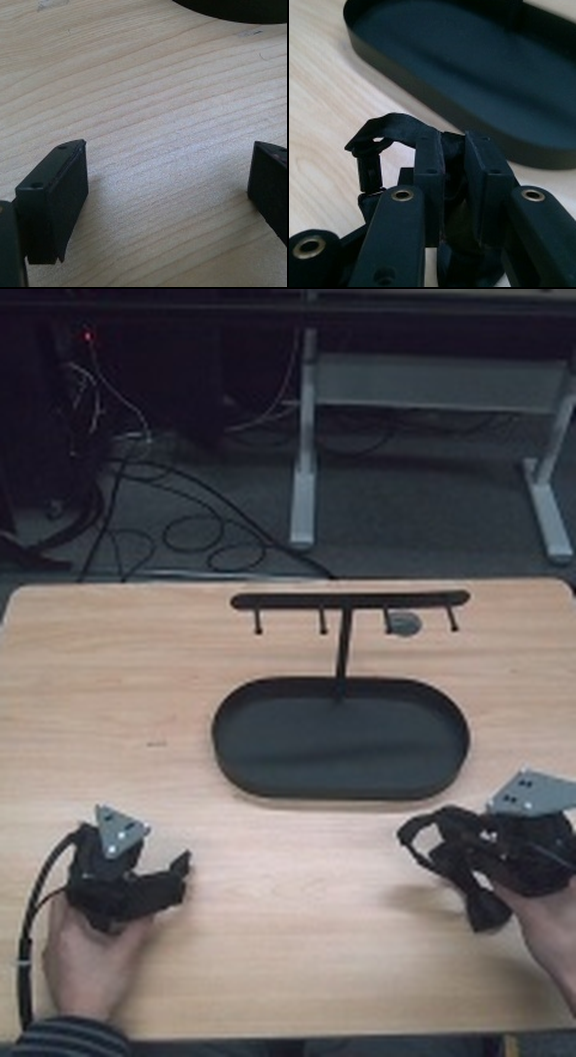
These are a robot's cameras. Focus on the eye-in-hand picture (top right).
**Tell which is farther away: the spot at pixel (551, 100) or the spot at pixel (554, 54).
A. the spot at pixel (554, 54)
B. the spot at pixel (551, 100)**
A

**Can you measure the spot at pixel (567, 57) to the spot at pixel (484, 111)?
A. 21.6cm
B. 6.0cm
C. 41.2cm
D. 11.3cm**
D

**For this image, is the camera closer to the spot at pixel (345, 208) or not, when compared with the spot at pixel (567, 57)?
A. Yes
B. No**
A

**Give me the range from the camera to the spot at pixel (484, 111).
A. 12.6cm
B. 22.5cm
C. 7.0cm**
B

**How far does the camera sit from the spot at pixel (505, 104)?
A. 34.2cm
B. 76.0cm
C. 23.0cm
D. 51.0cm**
C

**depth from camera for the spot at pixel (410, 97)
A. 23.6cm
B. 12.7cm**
A

